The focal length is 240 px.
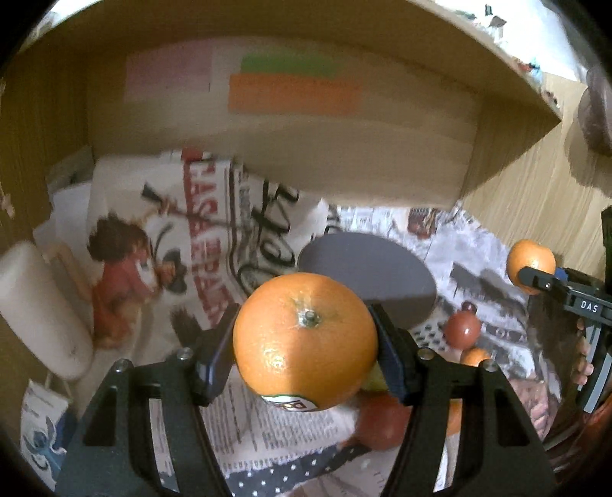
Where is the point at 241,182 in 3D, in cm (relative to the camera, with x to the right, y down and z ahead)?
(-7.7, -7.5, 26.2)

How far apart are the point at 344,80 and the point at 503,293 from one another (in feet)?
1.494

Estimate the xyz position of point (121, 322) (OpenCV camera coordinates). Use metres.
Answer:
(-0.224, 0.092, 0.207)

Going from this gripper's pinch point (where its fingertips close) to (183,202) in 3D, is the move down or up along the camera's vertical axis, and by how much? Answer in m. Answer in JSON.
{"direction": "up", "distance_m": 0.085}

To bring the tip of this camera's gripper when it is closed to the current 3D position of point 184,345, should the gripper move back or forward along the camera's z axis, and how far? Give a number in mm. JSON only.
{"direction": "forward", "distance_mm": 71}

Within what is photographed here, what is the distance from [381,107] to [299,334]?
1.328ft

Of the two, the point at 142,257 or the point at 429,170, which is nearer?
the point at 142,257

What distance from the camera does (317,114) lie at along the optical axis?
0.334m

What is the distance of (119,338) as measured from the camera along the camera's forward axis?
19.1cm

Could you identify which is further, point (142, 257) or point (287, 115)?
point (287, 115)

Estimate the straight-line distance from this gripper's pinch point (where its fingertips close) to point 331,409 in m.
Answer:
0.117

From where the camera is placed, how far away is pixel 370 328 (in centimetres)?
8.8

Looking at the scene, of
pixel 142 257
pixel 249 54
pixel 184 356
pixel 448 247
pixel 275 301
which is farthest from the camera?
pixel 448 247

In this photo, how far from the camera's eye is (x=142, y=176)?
20.5cm

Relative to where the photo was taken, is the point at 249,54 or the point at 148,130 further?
the point at 148,130

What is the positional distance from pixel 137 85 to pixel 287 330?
40.1 cm

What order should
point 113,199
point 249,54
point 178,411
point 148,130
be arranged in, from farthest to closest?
point 148,130
point 249,54
point 113,199
point 178,411

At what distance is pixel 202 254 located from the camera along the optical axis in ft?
0.877

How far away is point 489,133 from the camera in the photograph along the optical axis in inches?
14.22

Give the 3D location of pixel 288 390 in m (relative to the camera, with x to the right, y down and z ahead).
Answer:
(-0.006, 0.051, 0.072)

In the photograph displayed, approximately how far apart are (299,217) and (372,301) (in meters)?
0.170

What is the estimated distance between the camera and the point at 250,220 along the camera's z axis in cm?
28.6

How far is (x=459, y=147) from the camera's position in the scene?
1.366 ft

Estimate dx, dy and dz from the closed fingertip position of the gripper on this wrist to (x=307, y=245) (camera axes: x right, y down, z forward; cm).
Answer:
(0.1, -3.5, 20.8)

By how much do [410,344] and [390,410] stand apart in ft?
0.341

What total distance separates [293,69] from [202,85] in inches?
5.45

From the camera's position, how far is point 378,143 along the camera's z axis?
38.5 cm
